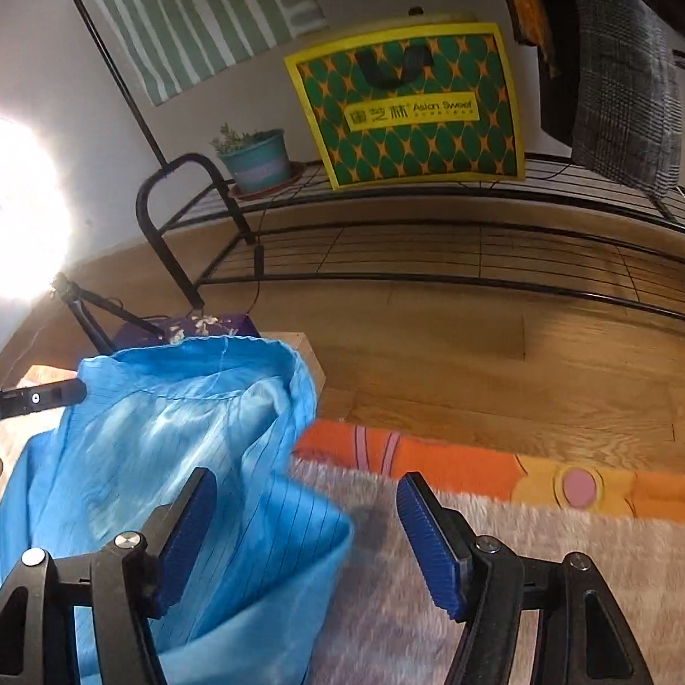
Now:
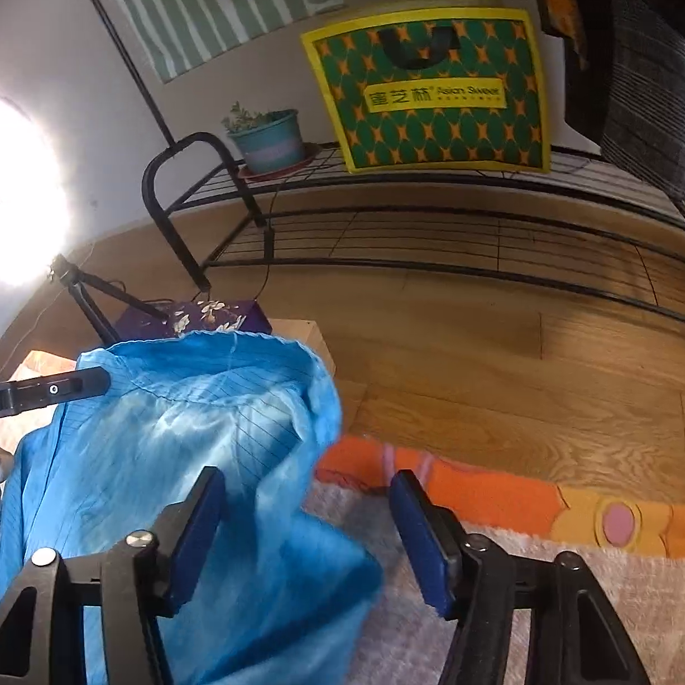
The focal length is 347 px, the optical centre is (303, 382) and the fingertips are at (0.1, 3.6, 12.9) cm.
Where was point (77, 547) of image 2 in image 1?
[83, 534]
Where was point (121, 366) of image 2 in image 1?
[123, 371]
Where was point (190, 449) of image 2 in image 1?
[188, 437]
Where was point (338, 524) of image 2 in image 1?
[315, 488]
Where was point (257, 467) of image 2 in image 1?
[244, 443]
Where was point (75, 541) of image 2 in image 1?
[81, 529]
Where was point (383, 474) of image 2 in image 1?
[355, 450]
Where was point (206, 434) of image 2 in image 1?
[201, 423]
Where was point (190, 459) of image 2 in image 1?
[188, 445]
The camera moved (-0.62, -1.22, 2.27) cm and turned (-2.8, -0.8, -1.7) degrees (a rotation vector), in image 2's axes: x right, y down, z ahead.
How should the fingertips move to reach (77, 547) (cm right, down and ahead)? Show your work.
Same point in image 1: (83, 534)
Lens distortion: too large to triangulate
Depth ≈ 13.3 cm
Right of the camera ≈ -11.5 cm
Down from the camera ≈ 8.4 cm
From the fingertips = (right, down, depth) - fingertips = (-11.5, 8.4, 13.3) - (0.1, 3.6, 12.9) = (-11.6, 4.8, 0.4) cm
Would closing now pinch that exact spot? no
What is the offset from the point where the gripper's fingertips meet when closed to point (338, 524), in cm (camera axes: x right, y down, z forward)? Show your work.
Same point in image 1: (315, 488)
Lens distortion: too large to triangulate
Depth ≈ 12.2 cm
Right of the camera ≈ 1.3 cm
Down from the camera ≈ 5.3 cm
From the fingertips = (right, down, depth) - fingertips = (1.3, 5.3, 12.2) - (0.1, 3.6, 12.9) = (1.2, 1.7, -0.7) cm
Would closing now pinch that exact spot? maybe
